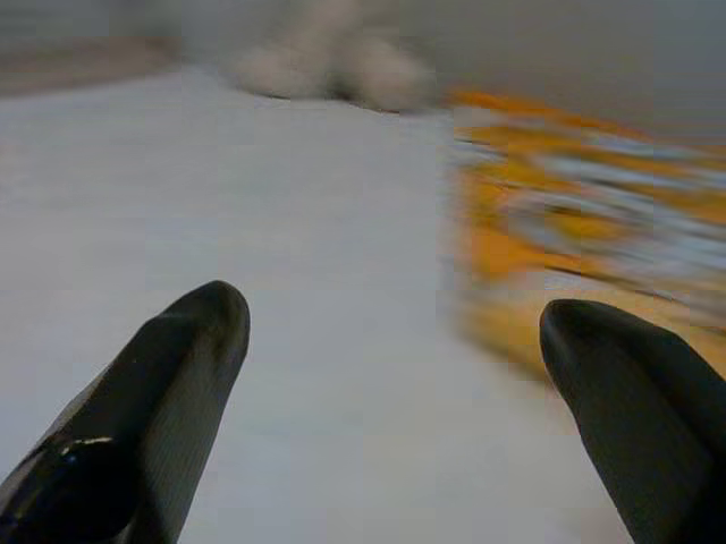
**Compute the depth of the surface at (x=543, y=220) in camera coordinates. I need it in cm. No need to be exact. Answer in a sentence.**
Relative to the camera, the surface at (x=543, y=220) sits at a depth of 53 cm.

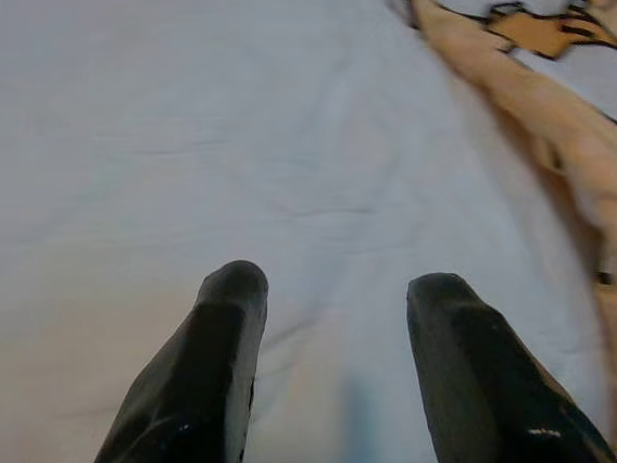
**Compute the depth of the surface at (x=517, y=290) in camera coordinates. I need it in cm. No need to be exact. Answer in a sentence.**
Relative to the camera, the surface at (x=517, y=290) sits at a depth of 22 cm.

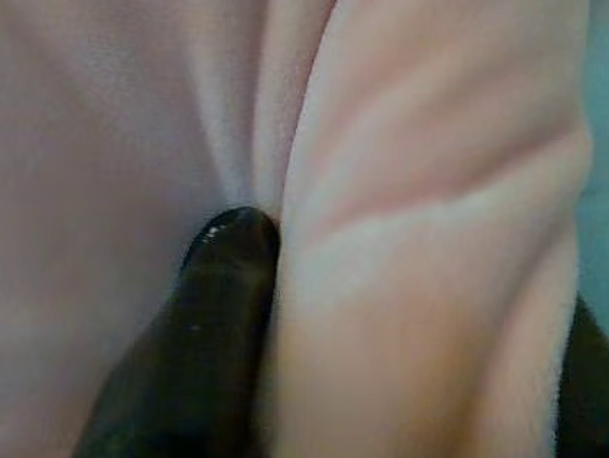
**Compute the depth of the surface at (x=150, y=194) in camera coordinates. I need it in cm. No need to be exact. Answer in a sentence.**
Relative to the camera, the surface at (x=150, y=194) sits at a depth of 9 cm.

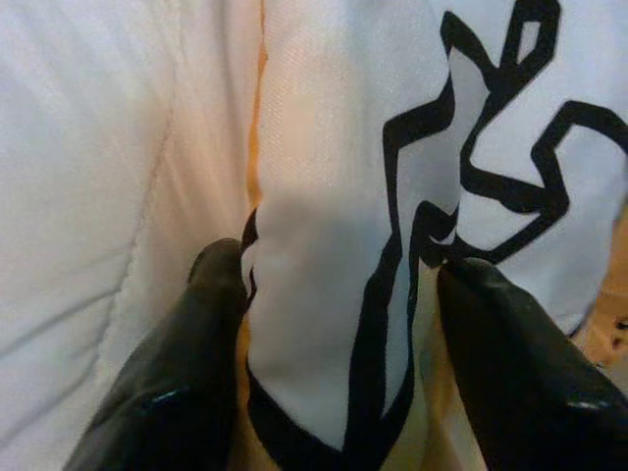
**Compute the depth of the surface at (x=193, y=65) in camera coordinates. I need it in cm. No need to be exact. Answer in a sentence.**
Relative to the camera, the surface at (x=193, y=65) sits at a depth of 9 cm.

